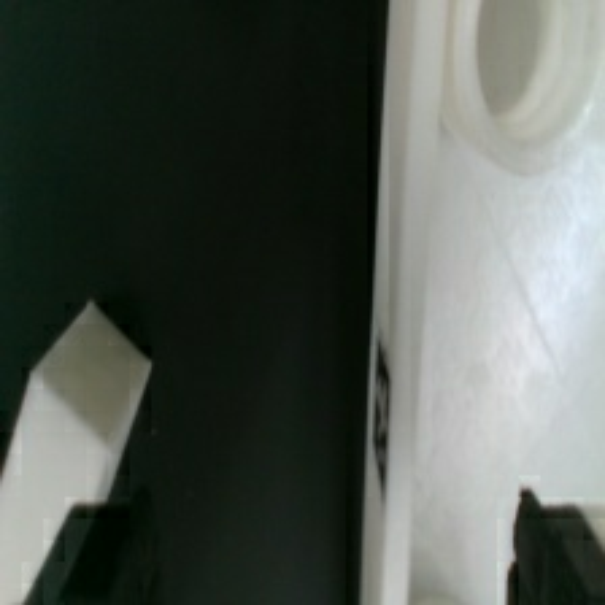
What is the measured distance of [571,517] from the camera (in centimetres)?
7.3

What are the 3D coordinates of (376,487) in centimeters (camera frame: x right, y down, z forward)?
(1.9, 2.9, 11.6)

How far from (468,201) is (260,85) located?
61mm

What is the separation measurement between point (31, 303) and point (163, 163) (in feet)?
0.155

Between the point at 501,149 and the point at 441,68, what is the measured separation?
16 millimetres

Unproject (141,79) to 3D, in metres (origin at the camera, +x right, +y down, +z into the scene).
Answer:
(-0.044, -0.033, 0.115)

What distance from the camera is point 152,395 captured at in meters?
0.131

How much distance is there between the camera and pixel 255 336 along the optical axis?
12.8 centimetres

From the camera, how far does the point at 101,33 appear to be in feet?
0.373

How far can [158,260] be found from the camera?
0.124 m

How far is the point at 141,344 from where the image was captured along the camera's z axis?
5.05 inches

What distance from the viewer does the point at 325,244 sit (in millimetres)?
123

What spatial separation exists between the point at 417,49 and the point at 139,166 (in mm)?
77

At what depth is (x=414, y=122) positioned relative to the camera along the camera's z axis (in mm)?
90

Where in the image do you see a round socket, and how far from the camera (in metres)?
(528, 82), 0.109 metres
